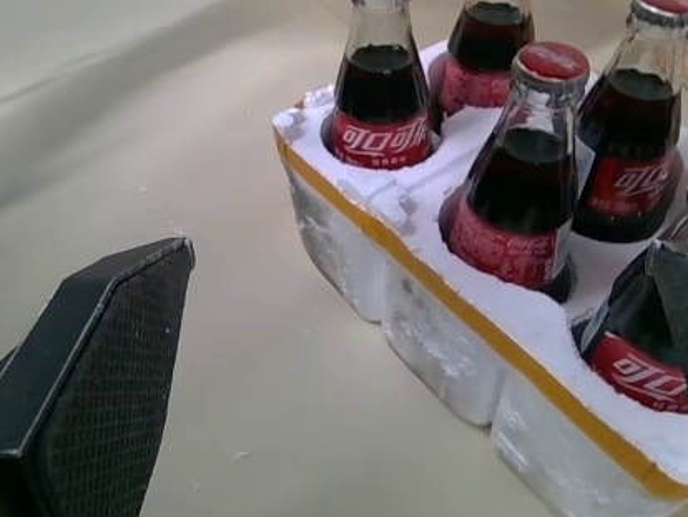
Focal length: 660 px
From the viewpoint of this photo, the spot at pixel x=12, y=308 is thirty-nine centimetres away.
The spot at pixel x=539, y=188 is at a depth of twenty-six centimetres.
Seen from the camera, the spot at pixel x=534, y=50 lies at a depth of twenty-four centimetres.
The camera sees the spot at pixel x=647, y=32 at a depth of twenty-seven centimetres.
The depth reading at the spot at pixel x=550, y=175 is twenty-six centimetres.
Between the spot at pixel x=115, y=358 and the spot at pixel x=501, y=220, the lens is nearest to the spot at pixel x=115, y=358.
